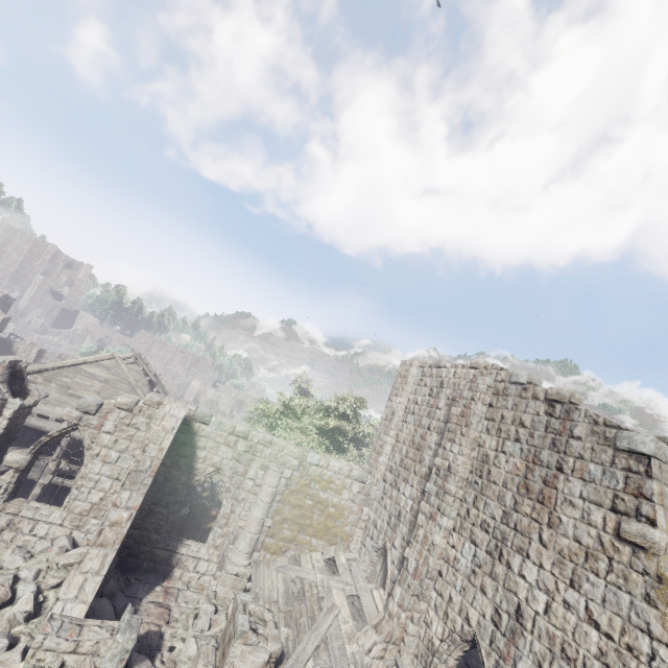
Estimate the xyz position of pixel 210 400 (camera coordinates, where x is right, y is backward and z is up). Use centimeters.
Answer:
(-1802, -4866, -966)

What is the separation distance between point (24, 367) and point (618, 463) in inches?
738

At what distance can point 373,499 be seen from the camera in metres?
15.6

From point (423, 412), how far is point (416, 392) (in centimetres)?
129

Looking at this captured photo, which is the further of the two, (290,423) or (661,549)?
(290,423)

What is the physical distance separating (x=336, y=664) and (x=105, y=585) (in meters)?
7.65

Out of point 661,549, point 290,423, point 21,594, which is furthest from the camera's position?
point 290,423

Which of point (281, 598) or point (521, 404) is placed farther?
point (281, 598)

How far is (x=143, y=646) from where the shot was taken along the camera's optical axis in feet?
30.5

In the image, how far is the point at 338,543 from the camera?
15133 millimetres

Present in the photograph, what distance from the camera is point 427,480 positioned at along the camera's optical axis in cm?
1303

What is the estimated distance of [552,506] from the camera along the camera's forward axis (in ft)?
28.5

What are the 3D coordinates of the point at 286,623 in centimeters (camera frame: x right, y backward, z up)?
(-159, -1118, -969)

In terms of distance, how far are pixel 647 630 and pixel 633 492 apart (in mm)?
2472

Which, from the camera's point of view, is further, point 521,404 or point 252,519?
point 252,519

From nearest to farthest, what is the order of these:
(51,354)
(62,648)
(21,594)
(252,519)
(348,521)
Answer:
(62,648) < (21,594) < (252,519) < (348,521) < (51,354)

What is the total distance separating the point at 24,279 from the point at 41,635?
99.4 m

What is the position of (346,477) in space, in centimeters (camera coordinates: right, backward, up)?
(56, -1547, -665)

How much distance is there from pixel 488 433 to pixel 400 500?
16.6 ft

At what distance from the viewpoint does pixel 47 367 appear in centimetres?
1856

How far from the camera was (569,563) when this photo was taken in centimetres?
786

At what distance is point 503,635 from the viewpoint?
27.6 feet

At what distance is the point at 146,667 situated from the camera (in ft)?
28.2
